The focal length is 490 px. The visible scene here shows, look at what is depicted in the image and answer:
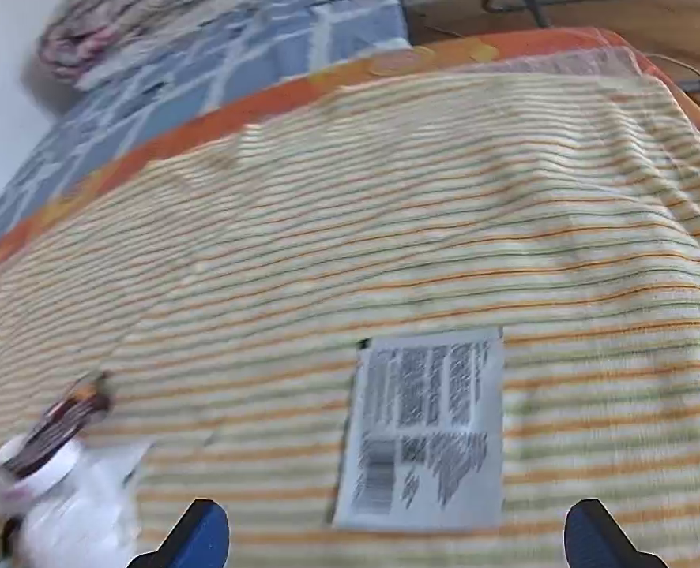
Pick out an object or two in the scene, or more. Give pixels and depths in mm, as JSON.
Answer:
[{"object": "grey printed sachet", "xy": [424, 432], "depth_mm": 167}]

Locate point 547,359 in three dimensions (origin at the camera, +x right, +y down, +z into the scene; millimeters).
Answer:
(73, 27, 169)

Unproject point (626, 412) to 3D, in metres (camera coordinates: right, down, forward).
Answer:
(0.096, 0.042, 0.146)

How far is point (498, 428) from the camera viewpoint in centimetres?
15.9

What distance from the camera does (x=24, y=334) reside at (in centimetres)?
32.0

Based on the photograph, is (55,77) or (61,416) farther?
(55,77)

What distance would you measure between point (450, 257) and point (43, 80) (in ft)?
4.81

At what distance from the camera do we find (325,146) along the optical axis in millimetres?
310

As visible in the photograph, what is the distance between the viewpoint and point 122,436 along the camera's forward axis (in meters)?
0.22

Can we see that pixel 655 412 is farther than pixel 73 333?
No

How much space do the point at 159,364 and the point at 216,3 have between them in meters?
1.09

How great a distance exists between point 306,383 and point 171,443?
0.07m

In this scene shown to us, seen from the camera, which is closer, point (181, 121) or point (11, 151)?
point (181, 121)

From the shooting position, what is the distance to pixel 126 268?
310mm

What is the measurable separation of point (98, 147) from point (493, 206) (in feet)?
2.21

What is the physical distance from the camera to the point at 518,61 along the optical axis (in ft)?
1.04

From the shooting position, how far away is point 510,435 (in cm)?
15.6

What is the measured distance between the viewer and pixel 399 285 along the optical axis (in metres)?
0.21
